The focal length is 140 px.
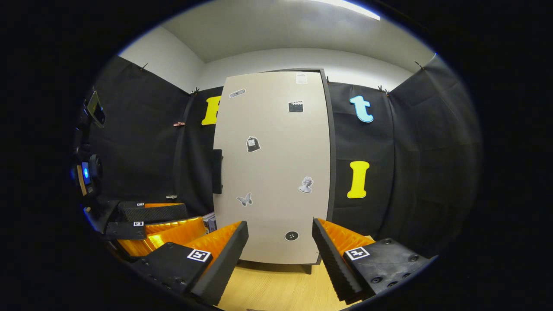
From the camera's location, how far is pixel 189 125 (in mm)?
1036

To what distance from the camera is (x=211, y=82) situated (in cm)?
117.6

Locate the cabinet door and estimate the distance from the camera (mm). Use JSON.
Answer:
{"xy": [272, 163], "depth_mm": 383}

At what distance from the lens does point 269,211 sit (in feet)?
1.219

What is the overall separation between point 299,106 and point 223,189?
0.375 meters

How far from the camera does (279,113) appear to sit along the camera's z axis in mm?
394

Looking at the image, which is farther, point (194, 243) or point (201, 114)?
point (201, 114)

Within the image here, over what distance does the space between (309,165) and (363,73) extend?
149.3 cm

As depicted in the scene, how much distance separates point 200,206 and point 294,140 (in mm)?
1006

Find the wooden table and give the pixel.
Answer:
[276, 289]

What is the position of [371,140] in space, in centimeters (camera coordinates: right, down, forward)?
(71.7, -16.1, 87.3)

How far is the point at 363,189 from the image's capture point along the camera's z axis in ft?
2.770

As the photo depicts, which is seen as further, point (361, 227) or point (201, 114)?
point (201, 114)

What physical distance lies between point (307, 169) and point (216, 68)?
1763mm

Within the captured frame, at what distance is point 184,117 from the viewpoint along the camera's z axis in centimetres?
105.8

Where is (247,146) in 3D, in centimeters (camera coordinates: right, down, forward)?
(-9.0, -4.1, 40.4)

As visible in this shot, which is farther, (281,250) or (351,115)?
(351,115)

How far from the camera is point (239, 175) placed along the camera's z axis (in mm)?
398

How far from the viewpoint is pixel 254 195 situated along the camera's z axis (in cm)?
38.4
